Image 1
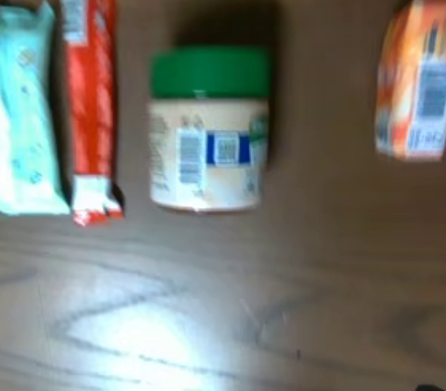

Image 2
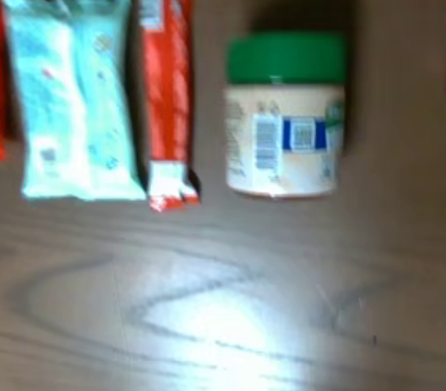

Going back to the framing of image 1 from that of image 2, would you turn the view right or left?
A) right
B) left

A

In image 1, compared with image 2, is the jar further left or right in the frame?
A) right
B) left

B

